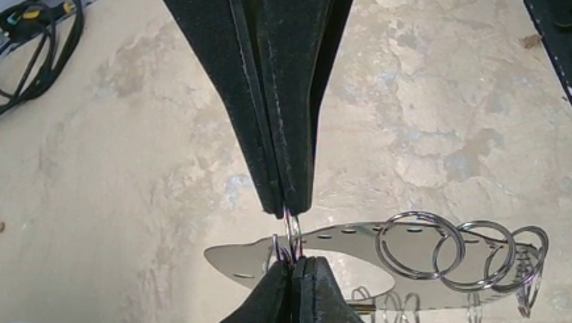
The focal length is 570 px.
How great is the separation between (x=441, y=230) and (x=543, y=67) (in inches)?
5.64

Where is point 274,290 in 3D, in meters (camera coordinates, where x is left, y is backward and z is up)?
(0.002, -0.119, -0.027)

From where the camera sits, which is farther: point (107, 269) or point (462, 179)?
point (107, 269)

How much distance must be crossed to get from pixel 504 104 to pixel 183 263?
0.302 metres

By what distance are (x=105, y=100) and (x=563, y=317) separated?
0.524 m

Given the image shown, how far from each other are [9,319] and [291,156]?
0.574 metres

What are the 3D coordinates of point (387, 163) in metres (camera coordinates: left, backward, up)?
(-0.080, -0.440, -0.002)

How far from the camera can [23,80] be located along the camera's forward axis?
29.84 inches

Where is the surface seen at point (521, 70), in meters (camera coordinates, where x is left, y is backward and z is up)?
(-0.177, -0.411, 0.068)

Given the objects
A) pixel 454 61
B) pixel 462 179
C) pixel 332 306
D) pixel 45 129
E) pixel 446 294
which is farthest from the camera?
pixel 45 129

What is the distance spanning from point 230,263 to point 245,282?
0.024 meters

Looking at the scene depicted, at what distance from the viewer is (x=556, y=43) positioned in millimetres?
401

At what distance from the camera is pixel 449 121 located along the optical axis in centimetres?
42.5

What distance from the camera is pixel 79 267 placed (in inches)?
22.70

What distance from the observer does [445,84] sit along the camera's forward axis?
1.442 ft

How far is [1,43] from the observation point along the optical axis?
2.703ft

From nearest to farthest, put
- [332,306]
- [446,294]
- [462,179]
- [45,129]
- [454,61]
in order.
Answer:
[332,306], [446,294], [462,179], [454,61], [45,129]

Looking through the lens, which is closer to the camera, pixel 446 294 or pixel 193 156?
pixel 446 294

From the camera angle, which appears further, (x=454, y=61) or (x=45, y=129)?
(x=45, y=129)

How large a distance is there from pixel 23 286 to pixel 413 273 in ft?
1.409

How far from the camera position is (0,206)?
68.7cm

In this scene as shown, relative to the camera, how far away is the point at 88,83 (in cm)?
69.1

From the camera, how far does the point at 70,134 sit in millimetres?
671
